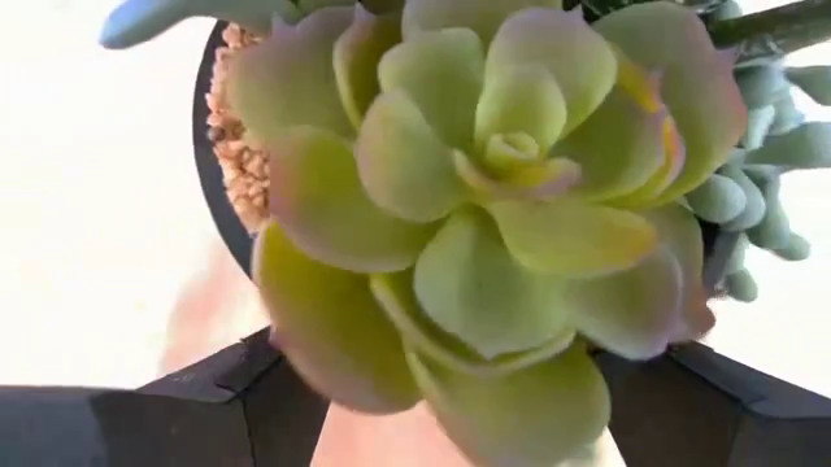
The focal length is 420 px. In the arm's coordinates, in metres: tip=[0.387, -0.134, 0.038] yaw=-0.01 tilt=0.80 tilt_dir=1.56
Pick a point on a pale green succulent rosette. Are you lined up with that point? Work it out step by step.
Pale green succulent rosette: pixel (555, 257)
Where the gripper would land if it went straight down: (458, 310)
Offset right in the picture ≈ 0.010 m
Offset up in the picture ≈ -0.006 m (as if seen from straight overhead; perspective puts the point's pixel above the landing spot)
Picture right, in the arm's axes = (cos(yaw), sin(yaw)) = (cos(-0.01), sin(-0.01)) = (1.000, -0.010)
Picture up, in the arm's axes = (-sin(yaw), cos(yaw)) = (0.010, 1.000)
Move = offset right × picture right + offset up × picture up = 0.010 × (1.000, -0.010) + (-0.006) × (0.010, 1.000) = (0.010, -0.006) m
Target = tip + move = (0.387, -0.134) + (0.010, -0.006) = (0.397, -0.140) m
Distance to move = √(0.010² + (-0.006)²) = 0.012 m
Lined up (within 0.02 m)? 0.012 < 0.02, so yes
